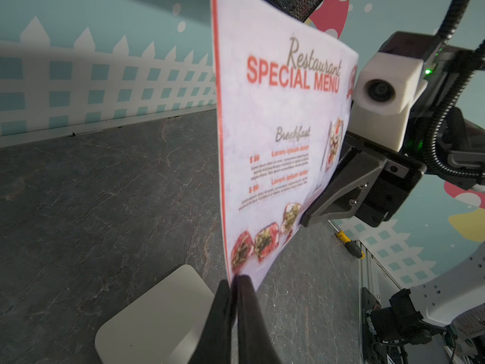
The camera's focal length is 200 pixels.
Query: The menu: how far above or below the gripper axis, as the wrist camera sees it?
Result: Up by 8.7 cm.
Query: In which lateral direction, left or right, does the menu sit relative to the gripper?
Result: Right.
Query: By how much should the gripper move forward to bring its tips level with the menu?
Result: 2.4 cm.
